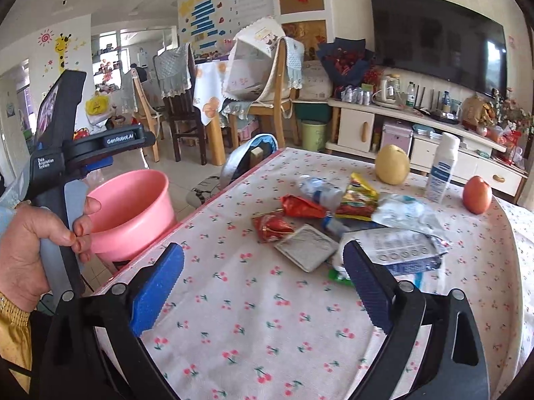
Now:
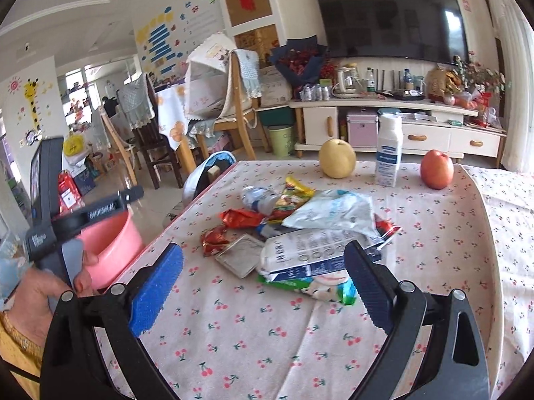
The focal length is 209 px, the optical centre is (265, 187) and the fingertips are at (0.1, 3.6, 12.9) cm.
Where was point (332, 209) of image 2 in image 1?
[407, 213]
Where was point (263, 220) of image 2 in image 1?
[328, 213]
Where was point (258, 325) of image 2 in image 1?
[325, 325]
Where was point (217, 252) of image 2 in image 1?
[276, 239]
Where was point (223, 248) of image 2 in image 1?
[283, 236]
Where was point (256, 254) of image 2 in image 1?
[322, 248]
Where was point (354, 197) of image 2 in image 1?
[421, 205]
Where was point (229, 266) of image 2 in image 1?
[291, 257]
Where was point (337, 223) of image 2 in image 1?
[420, 227]
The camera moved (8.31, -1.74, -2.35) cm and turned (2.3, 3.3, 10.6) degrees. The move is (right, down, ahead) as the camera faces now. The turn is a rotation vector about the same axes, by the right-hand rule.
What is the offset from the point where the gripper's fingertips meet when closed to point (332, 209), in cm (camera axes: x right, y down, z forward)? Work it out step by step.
Same point in image 1: (407, 213)
Lens distortion: too large to triangulate
Depth by eye ≈ 24.0 cm
Right of the camera ≈ 8.0 cm
Down from the camera ≈ 2.6 cm
Offset = (right, down, depth) − fingertips = (8.0, 2.6, 24.0) − (0.1, 3.6, 12.9) = (7.9, -1.0, 11.1) cm
Would closing now pinch that exact spot? no
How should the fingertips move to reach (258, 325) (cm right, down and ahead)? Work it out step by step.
Same point in image 1: (325, 325)
Lens distortion: too large to triangulate
Depth by eye ≈ 19.1 cm
Right of the camera ≈ -0.7 cm
Down from the camera ≈ 15.0 cm
Offset = (right, down, depth) − fingertips = (-0.7, 15.0, 19.1) − (0.1, 3.6, 12.9) = (-0.8, 11.4, 6.2) cm
Would closing now pinch that exact spot? no
